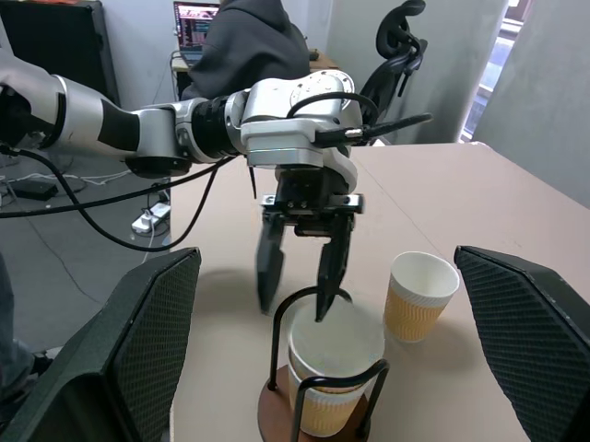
Give an estimate of the distance between the spot at column 321, row 307 and the spot at column 157, row 389. Use centimeters. Answer: ~20.5 cm
how much further is the spot at column 189, row 300 than the spot at column 157, row 389 from the cam
Use centimeters. Answer: ~2.1 cm
Estimate the camera's range to the spot at column 321, row 307. Use centimeters. Answer: ~26.9 cm
Give me the depth of the spot at column 305, row 423. Use centimeters. Answer: ~29.5 cm
